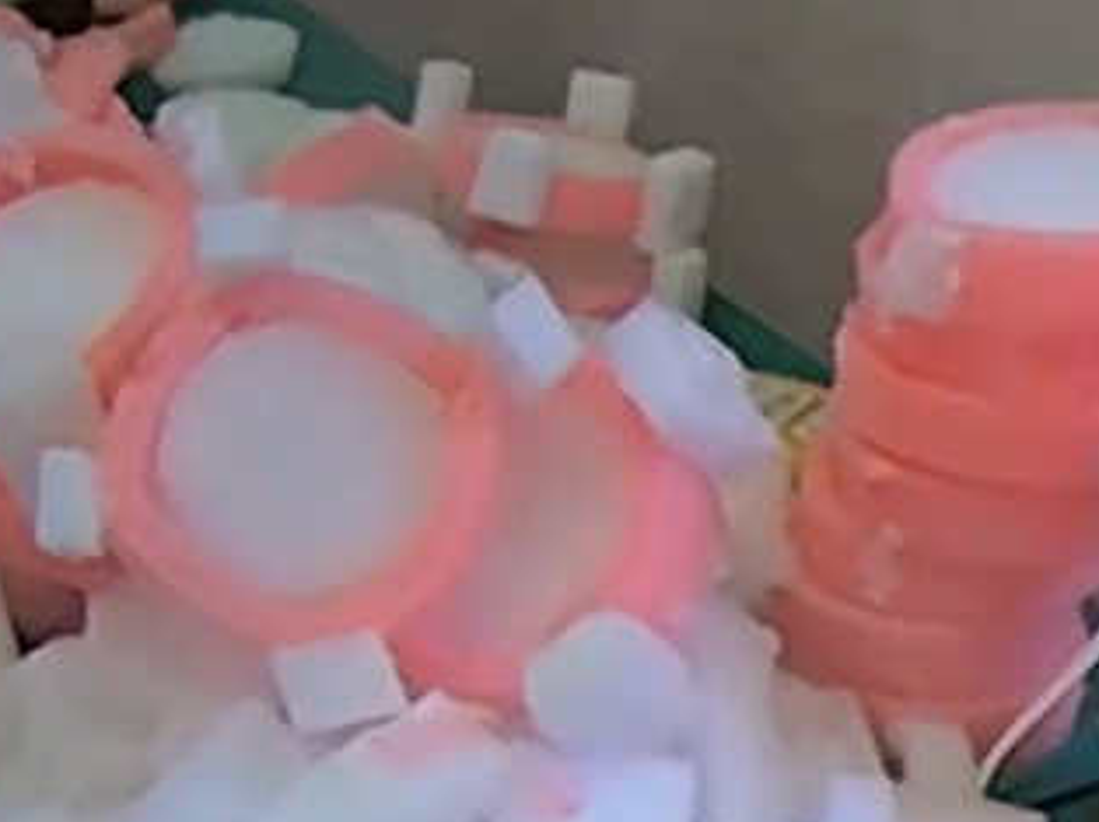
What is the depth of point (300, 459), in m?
0.568
